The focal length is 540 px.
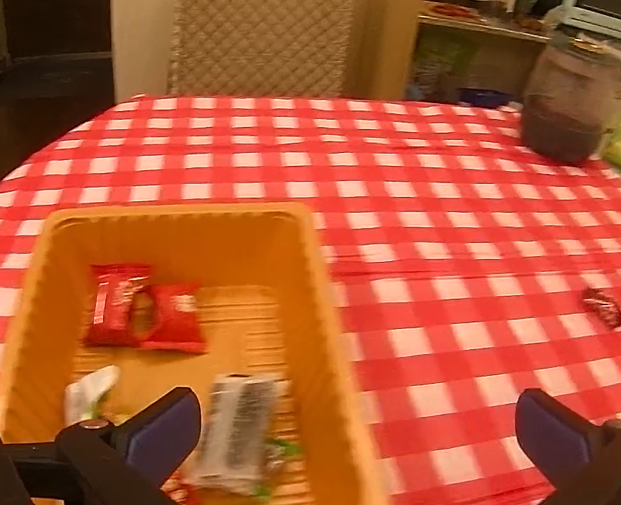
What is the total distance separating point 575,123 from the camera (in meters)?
0.650

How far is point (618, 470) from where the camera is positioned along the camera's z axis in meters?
0.072

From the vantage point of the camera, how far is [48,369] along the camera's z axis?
32.5cm

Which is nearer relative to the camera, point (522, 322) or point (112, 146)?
point (522, 322)

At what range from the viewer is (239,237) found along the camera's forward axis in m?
0.427

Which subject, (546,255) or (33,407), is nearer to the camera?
(33,407)

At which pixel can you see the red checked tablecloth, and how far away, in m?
[446,212], 0.565 m

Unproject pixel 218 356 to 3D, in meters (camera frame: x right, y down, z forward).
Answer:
(-0.068, 0.076, 0.388)

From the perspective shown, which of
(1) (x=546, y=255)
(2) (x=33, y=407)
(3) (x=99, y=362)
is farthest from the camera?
(1) (x=546, y=255)

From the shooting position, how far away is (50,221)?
15.30 inches

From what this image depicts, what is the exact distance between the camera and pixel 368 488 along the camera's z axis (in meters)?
0.248

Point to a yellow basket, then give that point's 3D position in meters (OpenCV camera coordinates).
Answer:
[326, 313], at (0.010, 0.039, 0.344)

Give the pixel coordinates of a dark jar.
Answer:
(568, 111)

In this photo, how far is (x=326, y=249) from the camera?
0.495 meters

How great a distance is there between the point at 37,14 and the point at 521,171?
313.9 centimetres

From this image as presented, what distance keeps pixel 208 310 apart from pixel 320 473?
172mm

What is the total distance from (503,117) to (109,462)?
824 mm

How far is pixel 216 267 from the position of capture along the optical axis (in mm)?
434

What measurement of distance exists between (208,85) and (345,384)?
1131mm

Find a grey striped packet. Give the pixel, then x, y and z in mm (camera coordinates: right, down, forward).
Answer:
(240,421), at (-44, 102, 314)

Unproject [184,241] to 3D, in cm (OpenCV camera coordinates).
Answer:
(-10.1, -0.9, 41.9)
